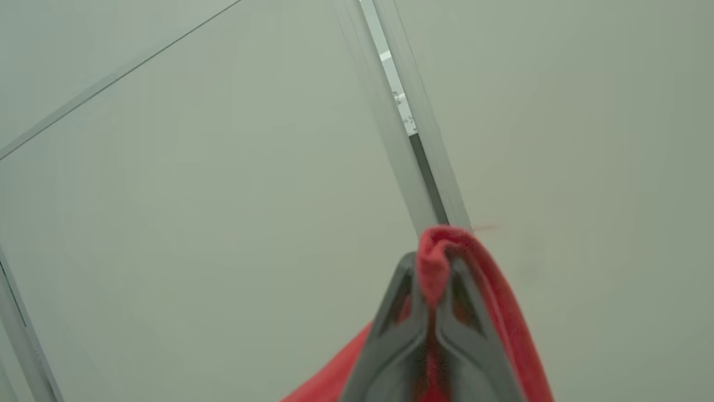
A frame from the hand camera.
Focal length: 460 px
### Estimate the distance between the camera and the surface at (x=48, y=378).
0.905m

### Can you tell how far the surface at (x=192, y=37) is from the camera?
0.720m

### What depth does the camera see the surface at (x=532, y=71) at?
0.585m

